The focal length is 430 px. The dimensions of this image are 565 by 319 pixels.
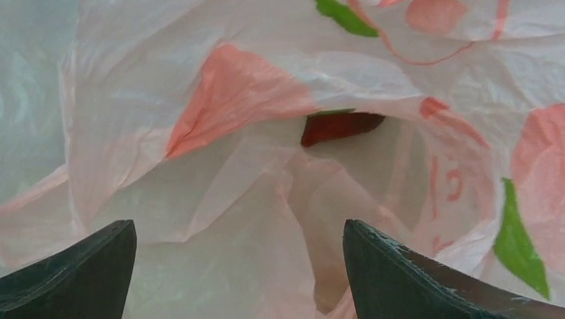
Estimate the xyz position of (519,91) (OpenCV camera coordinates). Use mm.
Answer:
(103, -30, 196)

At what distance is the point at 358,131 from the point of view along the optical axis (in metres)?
0.293

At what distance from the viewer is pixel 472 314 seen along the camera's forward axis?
70mm

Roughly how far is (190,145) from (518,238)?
14.7 centimetres

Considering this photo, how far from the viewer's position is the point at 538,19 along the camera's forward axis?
0.629 ft

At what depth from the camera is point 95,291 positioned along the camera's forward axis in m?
0.104

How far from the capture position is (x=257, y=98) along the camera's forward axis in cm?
17.8

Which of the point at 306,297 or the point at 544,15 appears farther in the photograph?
the point at 306,297

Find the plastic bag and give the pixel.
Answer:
[211, 33]

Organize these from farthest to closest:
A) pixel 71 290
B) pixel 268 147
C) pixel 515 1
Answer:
1. pixel 268 147
2. pixel 515 1
3. pixel 71 290

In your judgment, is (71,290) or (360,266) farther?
(360,266)

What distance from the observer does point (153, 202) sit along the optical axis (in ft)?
0.890

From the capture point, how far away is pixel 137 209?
0.878 feet

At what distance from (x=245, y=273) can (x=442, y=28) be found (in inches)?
6.85

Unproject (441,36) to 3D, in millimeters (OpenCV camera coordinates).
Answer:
(72, -56, 201)

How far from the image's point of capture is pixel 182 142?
0.644 feet

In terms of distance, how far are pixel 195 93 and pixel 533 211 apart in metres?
0.152

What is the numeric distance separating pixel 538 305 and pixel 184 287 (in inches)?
8.65
